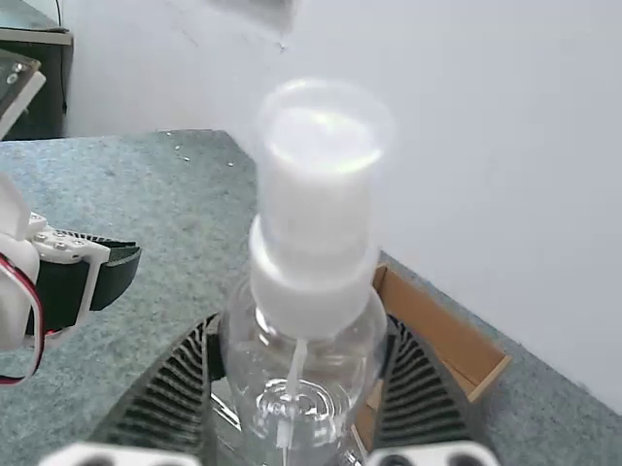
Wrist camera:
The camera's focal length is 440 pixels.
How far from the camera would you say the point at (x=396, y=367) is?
It's 4.1 inches away.

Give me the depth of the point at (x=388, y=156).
Close to 21.8 inches.

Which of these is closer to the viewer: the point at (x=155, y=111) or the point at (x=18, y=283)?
The point at (x=18, y=283).

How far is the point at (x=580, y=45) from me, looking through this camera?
15.8 inches.

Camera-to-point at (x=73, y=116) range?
Looks like 45.1 inches.

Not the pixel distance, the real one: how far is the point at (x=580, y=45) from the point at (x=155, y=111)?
It comes to 29.9 inches.

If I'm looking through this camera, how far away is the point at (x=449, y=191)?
About 20.1 inches.

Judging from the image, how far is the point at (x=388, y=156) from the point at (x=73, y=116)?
Best guess: 37.9 inches.

